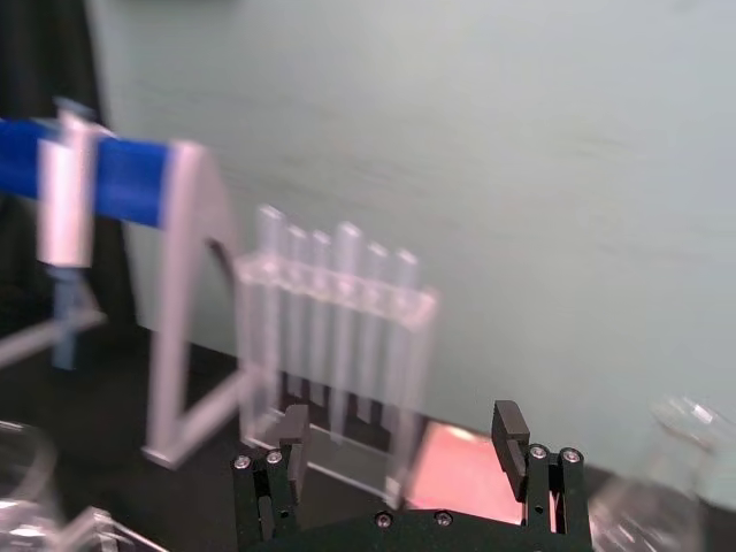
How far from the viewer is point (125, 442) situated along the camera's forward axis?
429 mm

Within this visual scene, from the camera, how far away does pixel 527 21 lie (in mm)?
578

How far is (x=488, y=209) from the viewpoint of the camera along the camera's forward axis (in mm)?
677

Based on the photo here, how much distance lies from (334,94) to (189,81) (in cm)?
27.9

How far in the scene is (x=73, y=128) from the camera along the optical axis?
14.58 inches

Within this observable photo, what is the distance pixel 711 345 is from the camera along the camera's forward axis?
2.072ft

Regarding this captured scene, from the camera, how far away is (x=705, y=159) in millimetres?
556

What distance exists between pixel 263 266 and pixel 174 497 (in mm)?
210

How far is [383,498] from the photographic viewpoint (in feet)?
1.282

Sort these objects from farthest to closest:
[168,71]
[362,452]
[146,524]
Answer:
[168,71]
[362,452]
[146,524]

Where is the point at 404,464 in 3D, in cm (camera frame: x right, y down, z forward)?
(3.2, 16.0, 38.7)

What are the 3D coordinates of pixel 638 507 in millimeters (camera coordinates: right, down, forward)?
(181, 154, 299)

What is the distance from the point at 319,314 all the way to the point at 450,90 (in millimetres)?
433

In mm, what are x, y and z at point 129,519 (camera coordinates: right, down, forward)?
(-189, 192, 356)

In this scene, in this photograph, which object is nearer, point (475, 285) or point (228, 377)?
point (228, 377)

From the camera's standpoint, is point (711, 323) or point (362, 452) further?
point (711, 323)

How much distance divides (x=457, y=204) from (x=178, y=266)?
45.0 cm

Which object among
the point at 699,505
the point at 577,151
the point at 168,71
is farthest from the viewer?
the point at 168,71

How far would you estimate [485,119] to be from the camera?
0.635 metres

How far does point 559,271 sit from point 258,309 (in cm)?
47.5

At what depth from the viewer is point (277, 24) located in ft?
2.300

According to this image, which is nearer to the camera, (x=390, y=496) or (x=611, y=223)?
(x=390, y=496)

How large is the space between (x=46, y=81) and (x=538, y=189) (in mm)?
809
